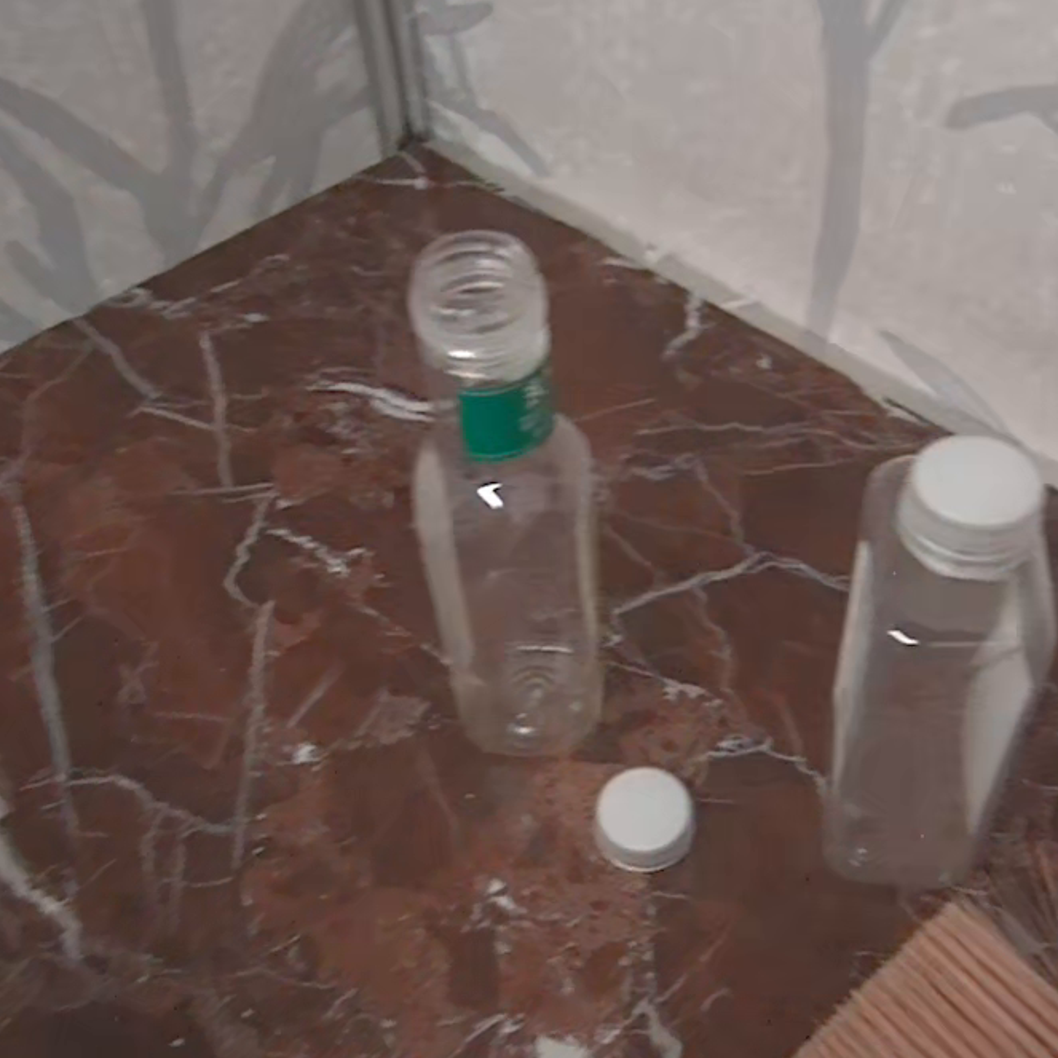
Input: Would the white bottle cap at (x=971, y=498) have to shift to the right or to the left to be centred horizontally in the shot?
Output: Left.
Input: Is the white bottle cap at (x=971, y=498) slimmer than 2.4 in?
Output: Yep.
